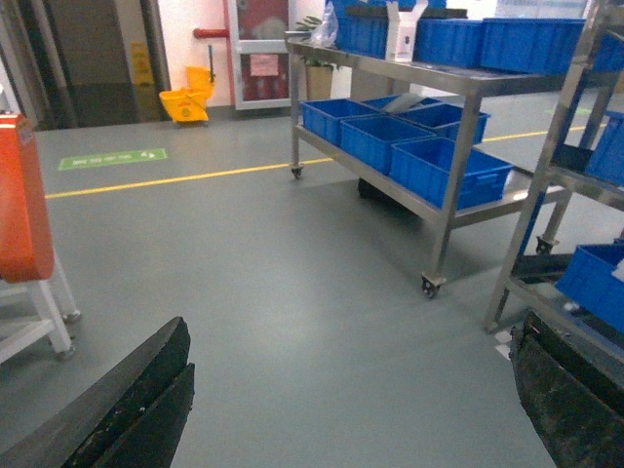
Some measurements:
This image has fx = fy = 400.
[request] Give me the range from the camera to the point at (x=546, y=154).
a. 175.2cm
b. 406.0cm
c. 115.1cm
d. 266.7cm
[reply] c. 115.1cm
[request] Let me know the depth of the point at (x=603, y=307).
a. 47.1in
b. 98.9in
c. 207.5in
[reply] a. 47.1in
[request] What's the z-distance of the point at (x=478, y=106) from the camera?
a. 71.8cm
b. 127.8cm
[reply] b. 127.8cm
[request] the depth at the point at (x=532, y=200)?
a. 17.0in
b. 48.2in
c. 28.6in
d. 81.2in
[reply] b. 48.2in
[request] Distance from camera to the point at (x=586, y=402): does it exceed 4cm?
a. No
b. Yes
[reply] b. Yes
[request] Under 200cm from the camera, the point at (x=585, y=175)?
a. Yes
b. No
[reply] a. Yes
